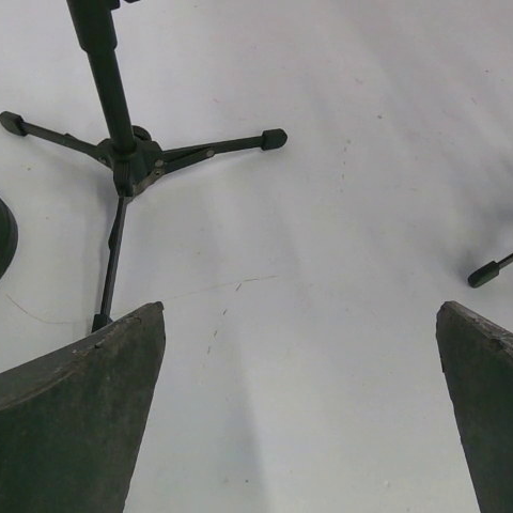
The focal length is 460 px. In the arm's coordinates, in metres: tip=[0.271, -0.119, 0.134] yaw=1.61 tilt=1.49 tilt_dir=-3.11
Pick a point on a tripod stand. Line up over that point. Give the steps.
Tripod stand: pixel (130, 154)
Spot straight below the gripper: (275, 426)
Gap right in the image ≈ -0.101 m
Gap up in the image ≈ 0.153 m
Image right, in the arm's axes = (cos(yaw), sin(yaw)) = (cos(1.61), sin(1.61)) = (-0.039, 0.999)
Image up, in the arm's axes = (-sin(yaw), cos(yaw)) = (-0.999, -0.039)
Move = gap right × image right + gap up × image up = -0.101 × (-0.039, 0.999) + 0.153 × (-0.999, -0.039) = (-0.149, -0.107) m
New position = tip + move = (0.271, -0.119) + (-0.149, -0.107) = (0.122, -0.226) m
Distance to move = √((-0.149)² + (-0.107)²) = 0.183 m
Lined up to begin with (within 0.02 m)? 0.183 ≥ 0.02, so no
